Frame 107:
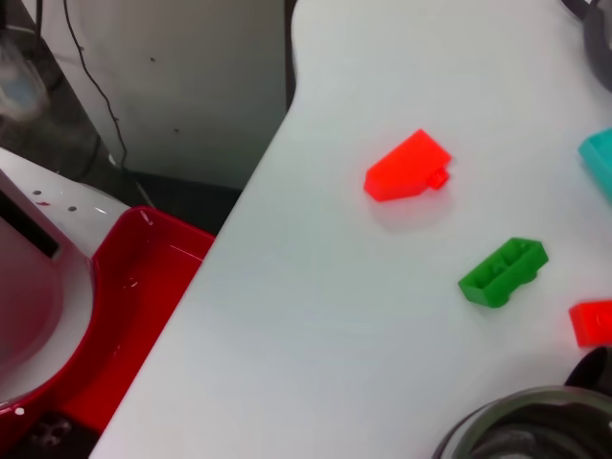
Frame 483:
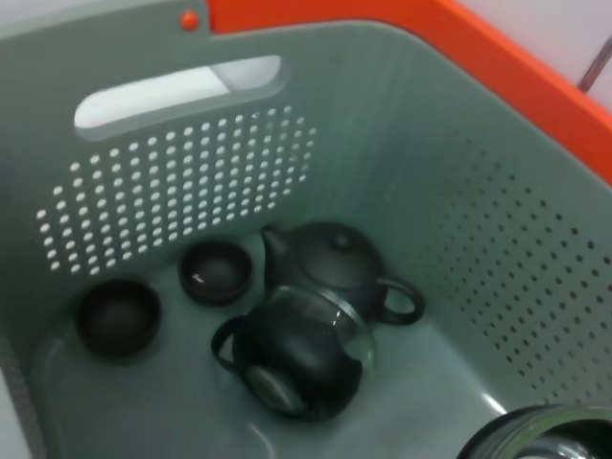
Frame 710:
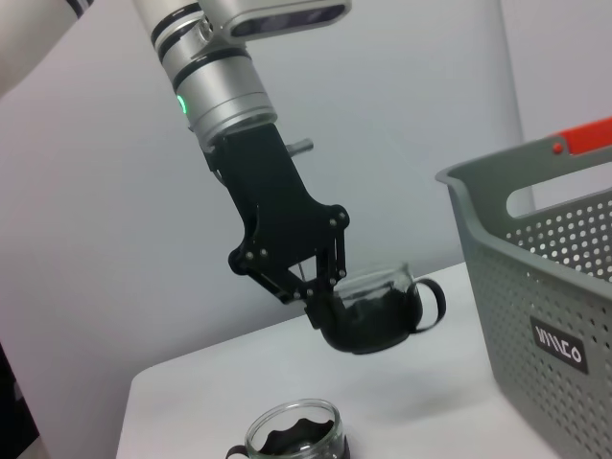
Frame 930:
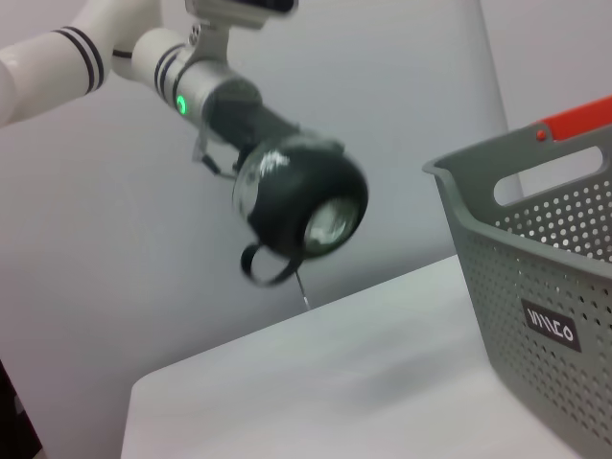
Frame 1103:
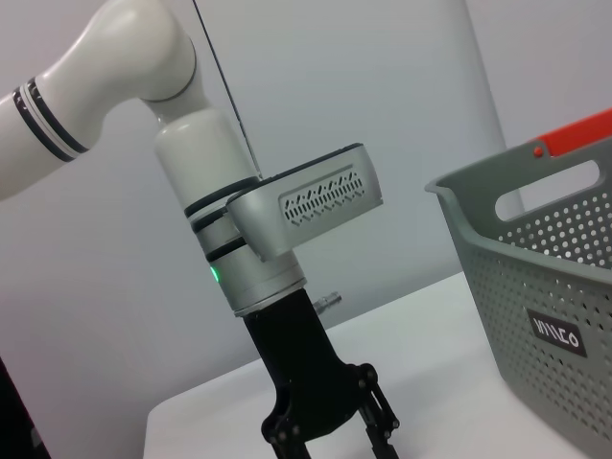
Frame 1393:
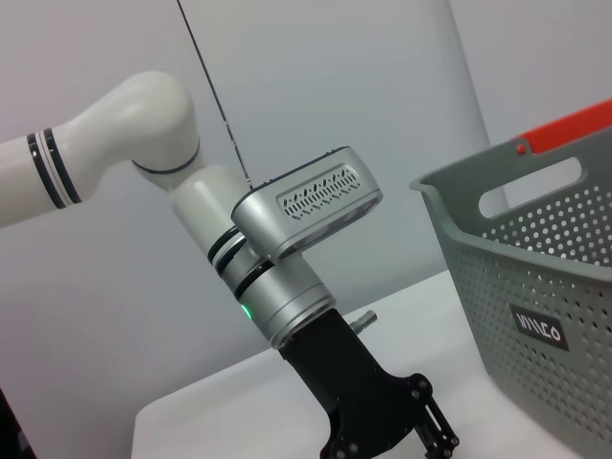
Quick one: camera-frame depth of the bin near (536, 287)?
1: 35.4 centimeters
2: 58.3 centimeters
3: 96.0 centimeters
1
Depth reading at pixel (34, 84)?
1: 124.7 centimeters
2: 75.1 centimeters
2
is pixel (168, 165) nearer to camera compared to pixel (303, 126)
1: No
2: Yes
2
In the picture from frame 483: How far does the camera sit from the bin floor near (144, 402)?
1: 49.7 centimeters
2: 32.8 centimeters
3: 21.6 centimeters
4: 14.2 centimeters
2
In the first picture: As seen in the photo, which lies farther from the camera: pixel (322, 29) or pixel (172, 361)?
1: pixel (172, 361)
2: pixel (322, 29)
2
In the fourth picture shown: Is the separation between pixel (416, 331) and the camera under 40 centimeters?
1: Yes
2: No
2
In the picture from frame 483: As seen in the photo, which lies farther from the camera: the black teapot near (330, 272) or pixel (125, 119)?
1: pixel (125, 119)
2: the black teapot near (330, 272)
2
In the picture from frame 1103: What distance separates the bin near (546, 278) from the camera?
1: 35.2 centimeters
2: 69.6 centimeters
1
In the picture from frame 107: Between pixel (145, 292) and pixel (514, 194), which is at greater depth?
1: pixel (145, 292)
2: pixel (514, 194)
1
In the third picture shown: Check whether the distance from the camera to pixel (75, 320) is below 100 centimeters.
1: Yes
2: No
1
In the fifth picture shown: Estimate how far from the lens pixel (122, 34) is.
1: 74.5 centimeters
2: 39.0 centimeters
2
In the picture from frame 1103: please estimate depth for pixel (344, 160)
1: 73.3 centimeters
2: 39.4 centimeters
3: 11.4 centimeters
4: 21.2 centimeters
2
